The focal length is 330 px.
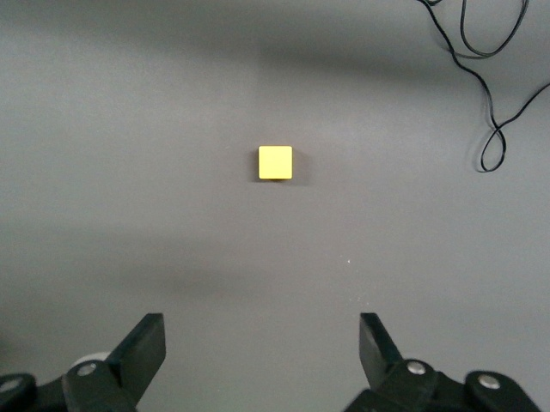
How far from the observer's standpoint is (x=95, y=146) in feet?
1.838

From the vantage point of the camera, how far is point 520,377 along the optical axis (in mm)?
616

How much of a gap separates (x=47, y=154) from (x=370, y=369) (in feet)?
2.063

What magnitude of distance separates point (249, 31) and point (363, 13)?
0.603 ft

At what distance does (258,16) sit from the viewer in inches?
20.70

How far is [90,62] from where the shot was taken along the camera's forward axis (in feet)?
1.770

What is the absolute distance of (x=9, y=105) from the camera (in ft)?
1.809

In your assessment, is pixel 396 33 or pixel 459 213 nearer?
pixel 396 33

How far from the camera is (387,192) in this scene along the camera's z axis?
0.567 meters

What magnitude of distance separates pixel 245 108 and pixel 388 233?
0.325m

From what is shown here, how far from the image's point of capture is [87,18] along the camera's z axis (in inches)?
20.84

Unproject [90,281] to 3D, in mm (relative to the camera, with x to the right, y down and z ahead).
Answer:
(-337, 135, 597)

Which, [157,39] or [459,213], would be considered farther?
[459,213]

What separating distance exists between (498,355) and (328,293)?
0.339m

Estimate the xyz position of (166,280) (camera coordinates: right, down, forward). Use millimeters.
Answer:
(-199, 131, 594)

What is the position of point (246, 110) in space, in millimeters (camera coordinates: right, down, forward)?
(-51, -160, 548)

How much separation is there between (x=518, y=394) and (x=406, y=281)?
53.1 cm

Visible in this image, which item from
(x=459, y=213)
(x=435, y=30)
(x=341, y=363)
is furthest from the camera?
(x=341, y=363)

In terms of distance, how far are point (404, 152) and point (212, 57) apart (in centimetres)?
35.2

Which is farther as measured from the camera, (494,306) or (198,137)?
(494,306)

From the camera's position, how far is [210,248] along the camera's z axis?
0.584 metres

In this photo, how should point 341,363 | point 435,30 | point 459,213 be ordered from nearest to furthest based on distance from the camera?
point 435,30 → point 459,213 → point 341,363

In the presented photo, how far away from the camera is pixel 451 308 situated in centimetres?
59.7
